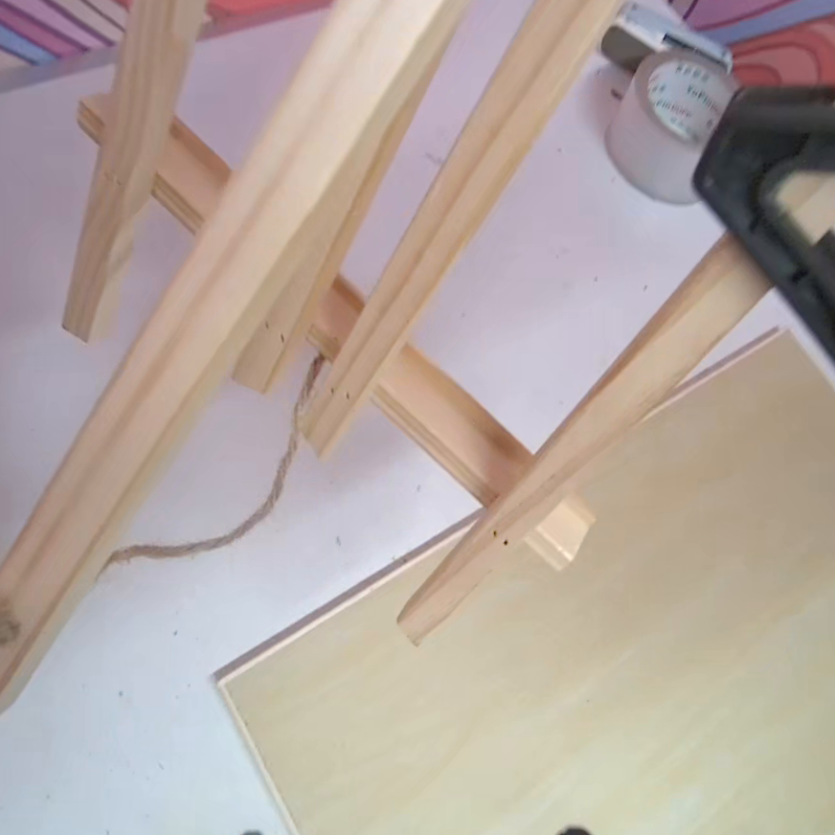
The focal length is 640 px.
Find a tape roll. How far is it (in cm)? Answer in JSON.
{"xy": [681, 90], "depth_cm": 50.0}
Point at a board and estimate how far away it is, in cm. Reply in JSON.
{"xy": [770, 696], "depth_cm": 37.3}
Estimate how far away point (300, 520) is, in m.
0.363
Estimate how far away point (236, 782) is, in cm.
31.3
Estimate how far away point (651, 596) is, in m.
0.381
